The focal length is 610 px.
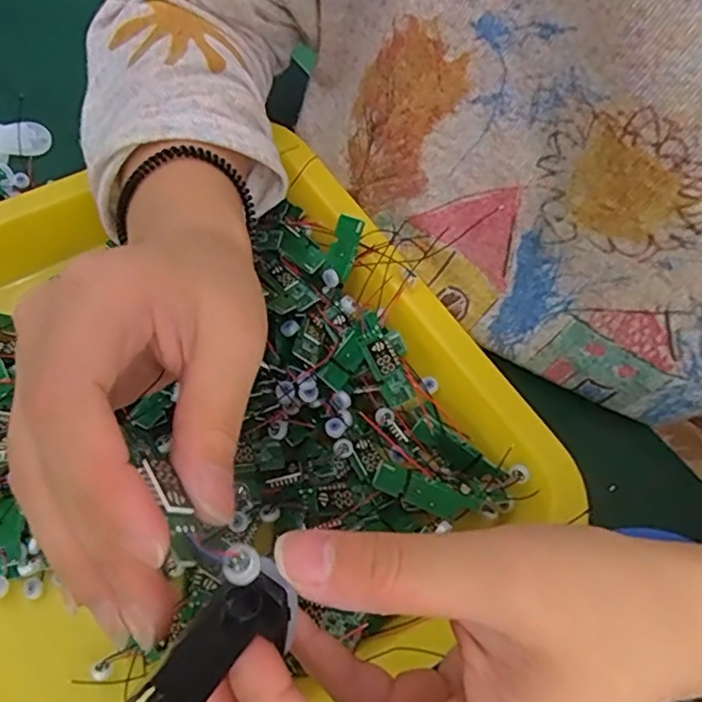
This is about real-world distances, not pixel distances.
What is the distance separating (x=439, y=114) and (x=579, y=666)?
0.197 m

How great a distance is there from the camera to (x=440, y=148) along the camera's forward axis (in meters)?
0.261

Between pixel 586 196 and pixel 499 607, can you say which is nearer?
pixel 499 607

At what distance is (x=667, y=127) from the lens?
19.7 cm

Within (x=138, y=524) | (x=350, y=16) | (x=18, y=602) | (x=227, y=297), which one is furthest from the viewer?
(x=350, y=16)

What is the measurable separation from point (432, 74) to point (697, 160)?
0.096 metres

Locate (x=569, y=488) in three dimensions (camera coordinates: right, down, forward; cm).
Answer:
(8.3, 5.4, 25.3)

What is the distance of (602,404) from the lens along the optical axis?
0.981 feet

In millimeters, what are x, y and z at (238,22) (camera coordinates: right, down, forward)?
(-53, -152, 281)

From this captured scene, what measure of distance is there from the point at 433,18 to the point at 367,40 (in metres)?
0.063

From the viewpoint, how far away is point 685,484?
288 mm

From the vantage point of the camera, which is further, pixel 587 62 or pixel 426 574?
pixel 587 62

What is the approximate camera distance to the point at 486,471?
0.269 meters

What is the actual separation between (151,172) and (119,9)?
0.363ft

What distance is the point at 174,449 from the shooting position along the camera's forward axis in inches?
5.77

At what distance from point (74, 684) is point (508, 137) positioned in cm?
26.2

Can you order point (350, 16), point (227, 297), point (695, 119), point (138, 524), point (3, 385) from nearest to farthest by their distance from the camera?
point (138, 524), point (227, 297), point (695, 119), point (3, 385), point (350, 16)

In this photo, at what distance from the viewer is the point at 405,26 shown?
0.778ft

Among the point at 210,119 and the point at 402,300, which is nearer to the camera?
the point at 210,119

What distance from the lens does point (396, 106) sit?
0.258 metres

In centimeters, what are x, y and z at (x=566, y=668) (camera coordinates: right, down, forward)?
(4.4, 6.6, 13.3)

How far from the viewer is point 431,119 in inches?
9.96

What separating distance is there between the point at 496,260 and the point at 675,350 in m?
0.077
